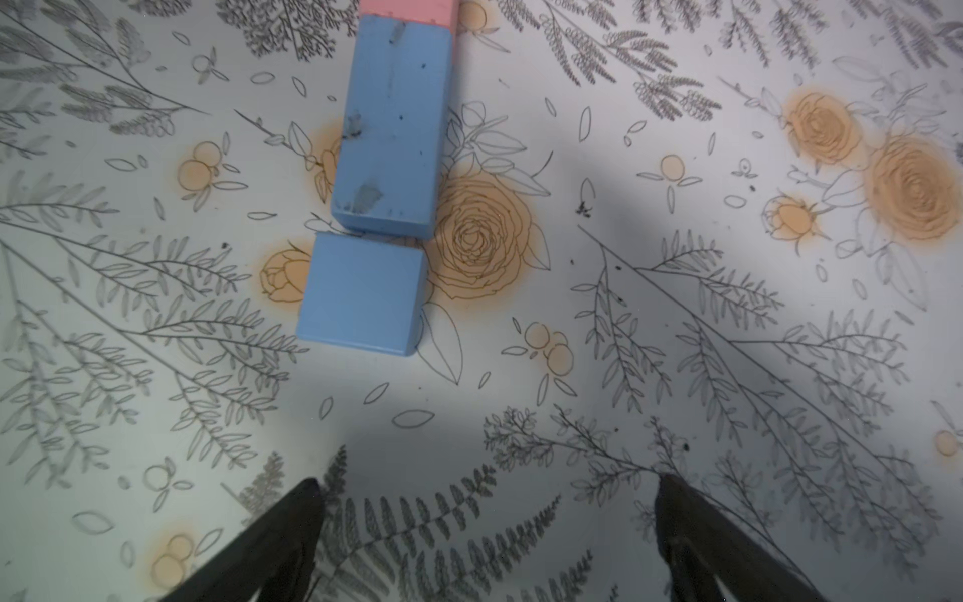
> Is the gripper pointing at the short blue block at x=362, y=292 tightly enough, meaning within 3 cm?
Nope.
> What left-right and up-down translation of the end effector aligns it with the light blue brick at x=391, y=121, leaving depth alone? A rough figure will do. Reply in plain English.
Needs 3 cm to the left and 9 cm up to point at the light blue brick at x=391, y=121.
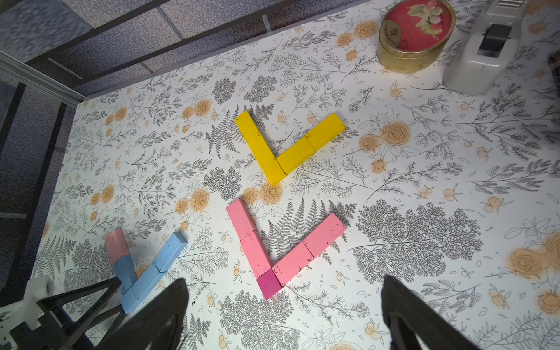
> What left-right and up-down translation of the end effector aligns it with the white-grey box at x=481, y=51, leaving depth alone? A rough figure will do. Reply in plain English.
Needs 26 cm to the right and 11 cm up to point at the white-grey box at x=481, y=51.
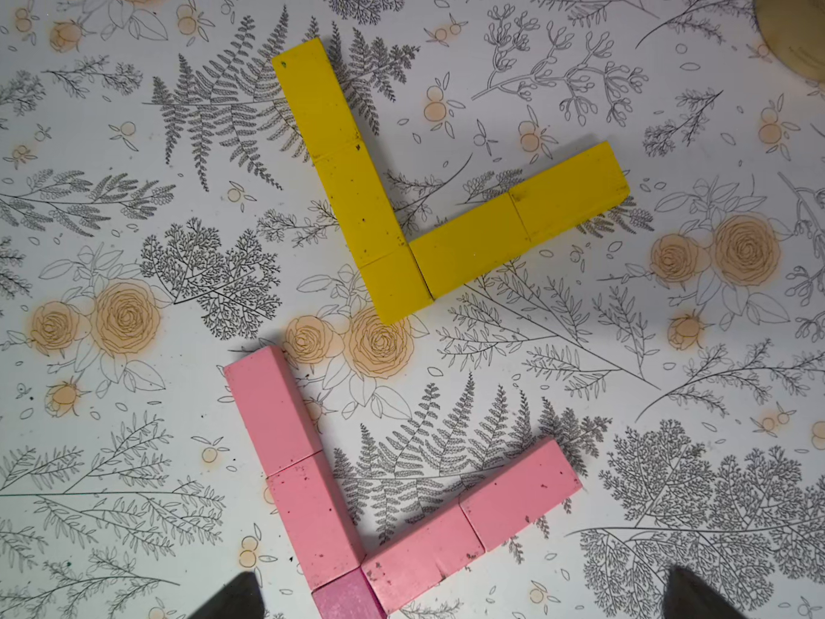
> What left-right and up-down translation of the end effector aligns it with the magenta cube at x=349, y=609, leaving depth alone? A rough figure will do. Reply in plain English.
Needs 6 cm to the left and 12 cm down to point at the magenta cube at x=349, y=609.
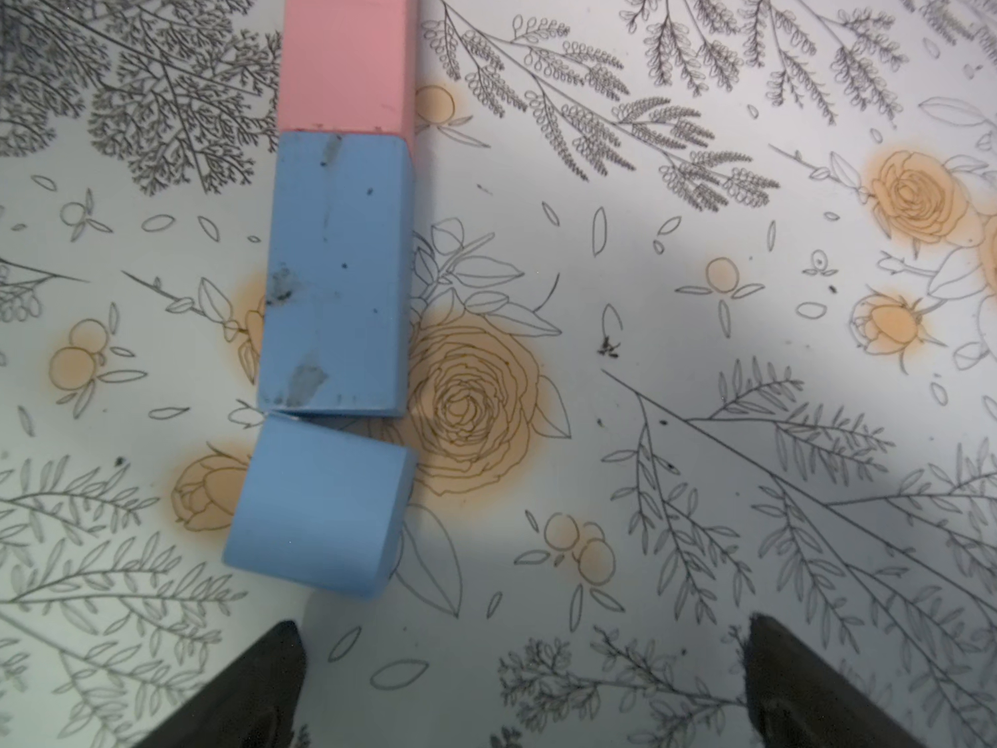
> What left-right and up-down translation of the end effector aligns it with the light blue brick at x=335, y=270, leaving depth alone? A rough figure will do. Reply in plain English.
Needs 4 cm to the left and 6 cm up to point at the light blue brick at x=335, y=270.
